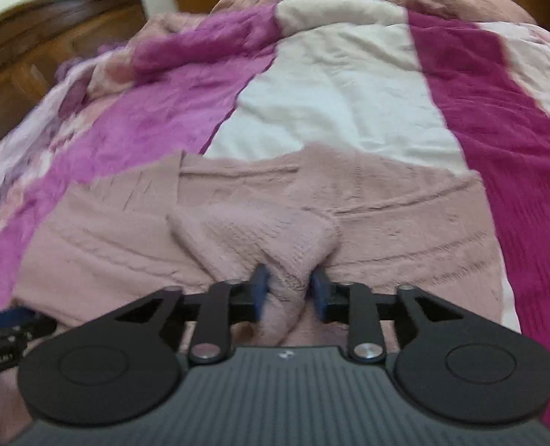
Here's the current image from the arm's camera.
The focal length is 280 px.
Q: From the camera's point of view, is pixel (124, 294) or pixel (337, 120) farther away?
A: Pixel (337, 120)
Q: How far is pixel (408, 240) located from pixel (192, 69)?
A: About 22.3 inches
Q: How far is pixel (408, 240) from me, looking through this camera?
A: About 6.7 inches
